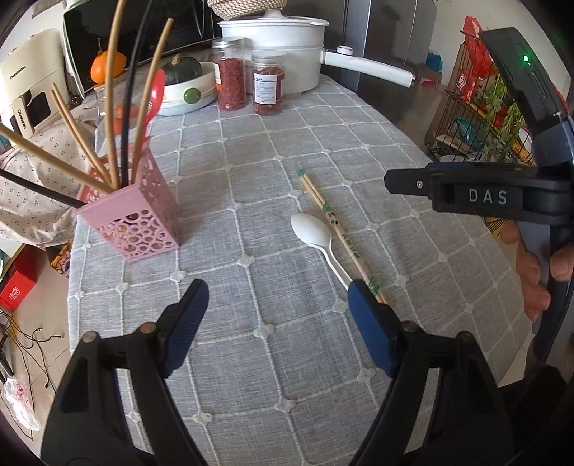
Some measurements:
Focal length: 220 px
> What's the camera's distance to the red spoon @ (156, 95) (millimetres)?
About 152 mm from the camera.
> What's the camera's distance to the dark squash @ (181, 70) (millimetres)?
About 325 mm from the camera.
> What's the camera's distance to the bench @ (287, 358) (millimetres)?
About 160 mm from the camera.
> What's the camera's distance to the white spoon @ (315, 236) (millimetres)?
About 213 mm from the camera.
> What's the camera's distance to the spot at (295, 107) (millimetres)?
About 387 mm from the camera.
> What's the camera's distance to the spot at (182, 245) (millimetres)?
About 223 mm from the camera.
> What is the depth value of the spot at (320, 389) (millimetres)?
I'd estimate 143 mm.
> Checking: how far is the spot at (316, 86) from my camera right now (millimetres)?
Somewhere near 453 mm.
